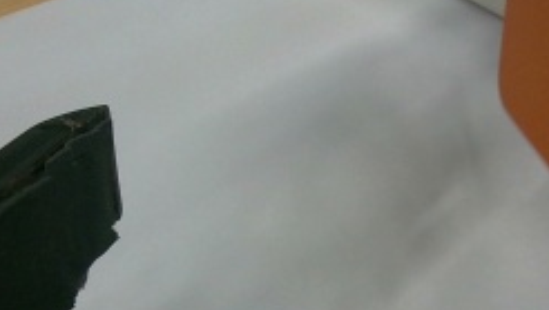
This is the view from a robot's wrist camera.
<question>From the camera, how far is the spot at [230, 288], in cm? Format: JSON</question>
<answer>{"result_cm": 22.0}</answer>
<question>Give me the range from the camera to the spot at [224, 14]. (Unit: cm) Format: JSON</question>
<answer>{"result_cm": 35.3}</answer>
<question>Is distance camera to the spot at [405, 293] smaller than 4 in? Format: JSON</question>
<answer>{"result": false}</answer>
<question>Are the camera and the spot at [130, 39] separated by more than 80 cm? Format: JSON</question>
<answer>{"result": false}</answer>
